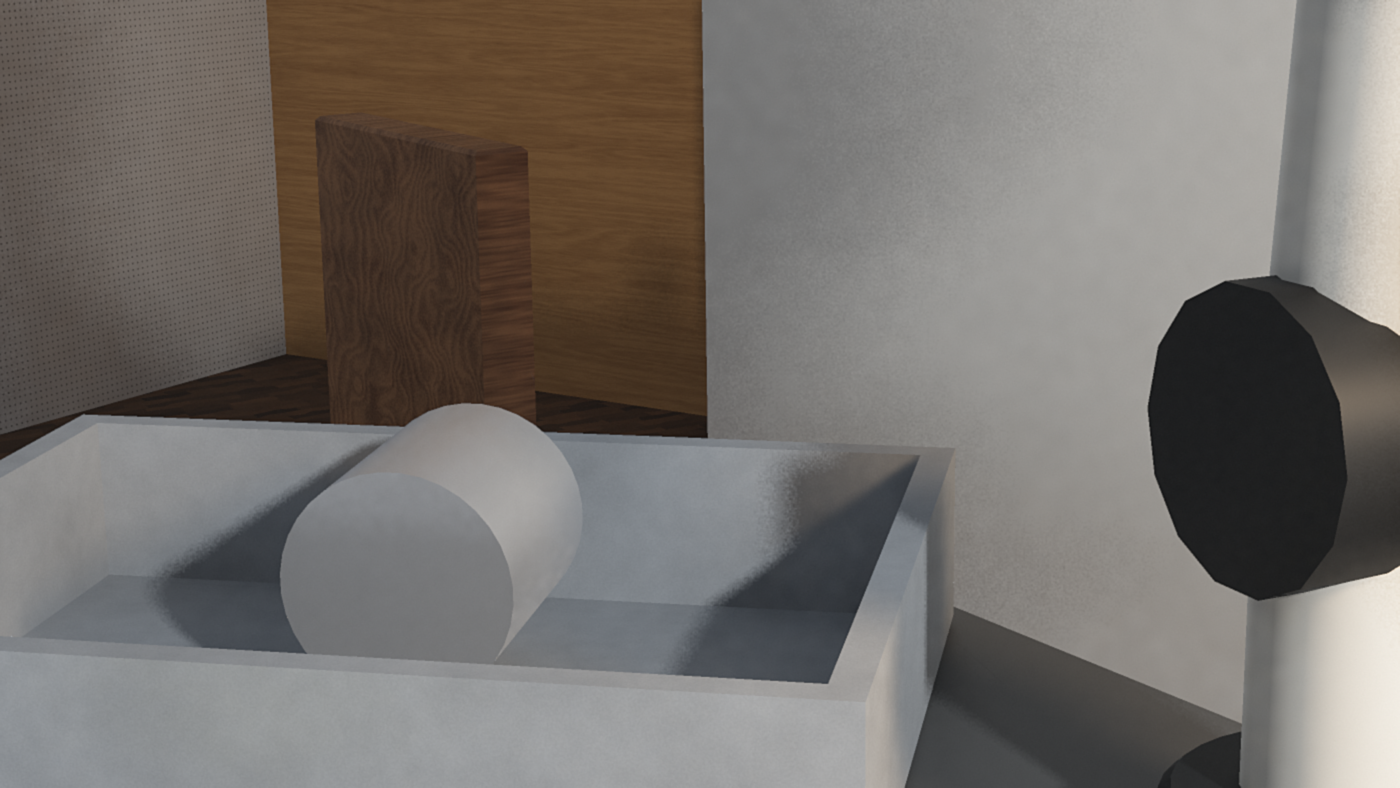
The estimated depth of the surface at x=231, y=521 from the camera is 106 cm.
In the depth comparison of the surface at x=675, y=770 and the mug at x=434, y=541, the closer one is the surface at x=675, y=770.
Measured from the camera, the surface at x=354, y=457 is 104 cm away.
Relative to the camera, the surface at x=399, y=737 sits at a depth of 75 cm.
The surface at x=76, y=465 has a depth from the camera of 104 cm.
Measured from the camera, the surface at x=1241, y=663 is 102 cm away.
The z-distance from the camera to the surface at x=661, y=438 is 102 cm.
